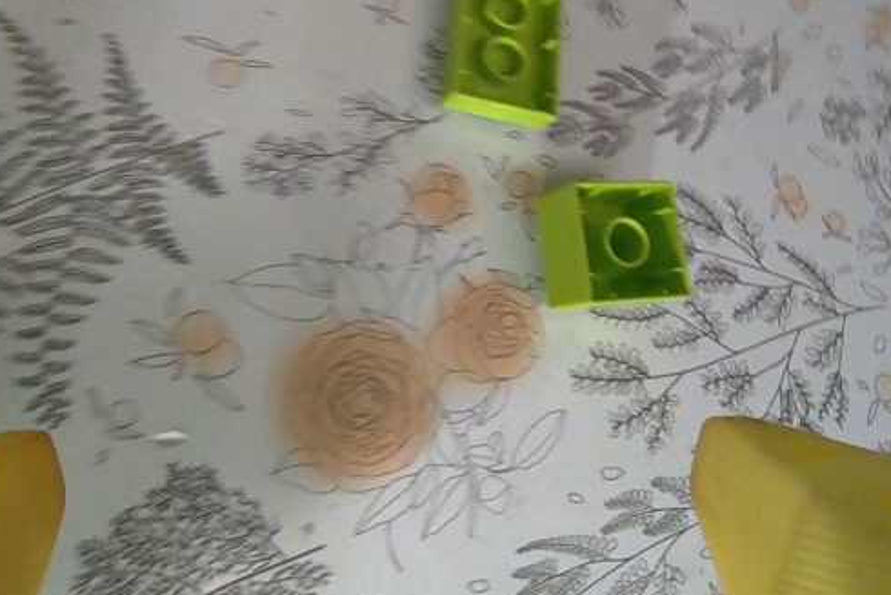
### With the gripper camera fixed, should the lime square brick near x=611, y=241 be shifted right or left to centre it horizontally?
left

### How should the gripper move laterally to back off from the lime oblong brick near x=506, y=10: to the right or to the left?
left

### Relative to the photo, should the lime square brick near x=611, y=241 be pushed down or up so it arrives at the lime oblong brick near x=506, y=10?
up

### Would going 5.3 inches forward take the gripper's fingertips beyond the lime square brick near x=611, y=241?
yes

